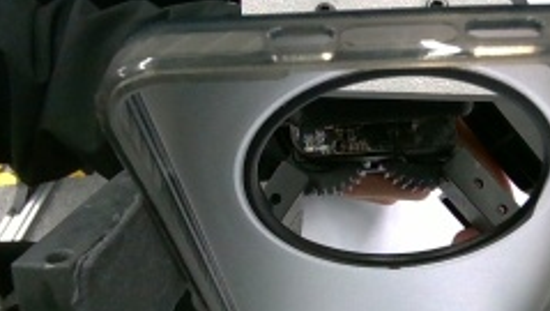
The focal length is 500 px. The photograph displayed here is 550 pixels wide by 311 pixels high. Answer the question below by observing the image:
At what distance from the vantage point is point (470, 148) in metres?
0.141

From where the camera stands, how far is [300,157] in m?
0.146

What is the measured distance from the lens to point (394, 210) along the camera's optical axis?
0.998ft

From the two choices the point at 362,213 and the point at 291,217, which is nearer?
the point at 291,217

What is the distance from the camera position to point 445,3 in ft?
0.323

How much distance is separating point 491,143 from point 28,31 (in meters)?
0.298

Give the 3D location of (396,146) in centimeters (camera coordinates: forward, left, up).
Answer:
(13.9, -3.5, 0.3)

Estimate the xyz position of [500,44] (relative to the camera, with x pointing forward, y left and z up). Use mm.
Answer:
(57, -27, 13)

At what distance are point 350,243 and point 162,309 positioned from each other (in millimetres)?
212

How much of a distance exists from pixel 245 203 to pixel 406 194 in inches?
3.58

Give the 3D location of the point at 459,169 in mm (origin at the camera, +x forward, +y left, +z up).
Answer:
(141, -54, -4)

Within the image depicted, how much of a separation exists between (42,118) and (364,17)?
0.308m

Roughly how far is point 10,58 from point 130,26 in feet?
0.251

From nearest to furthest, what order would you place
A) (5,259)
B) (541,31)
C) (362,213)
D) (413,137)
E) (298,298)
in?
(541,31), (298,298), (413,137), (362,213), (5,259)

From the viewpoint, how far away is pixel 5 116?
1.144ft

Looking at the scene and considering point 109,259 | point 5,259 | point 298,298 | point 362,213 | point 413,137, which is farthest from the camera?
point 5,259

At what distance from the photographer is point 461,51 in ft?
0.190

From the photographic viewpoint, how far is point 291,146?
14.8 centimetres

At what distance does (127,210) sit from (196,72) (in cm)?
3.2

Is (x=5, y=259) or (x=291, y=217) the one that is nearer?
(x=291, y=217)

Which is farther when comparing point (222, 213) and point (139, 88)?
point (222, 213)

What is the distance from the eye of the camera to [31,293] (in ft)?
0.234

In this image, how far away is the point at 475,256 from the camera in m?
0.094
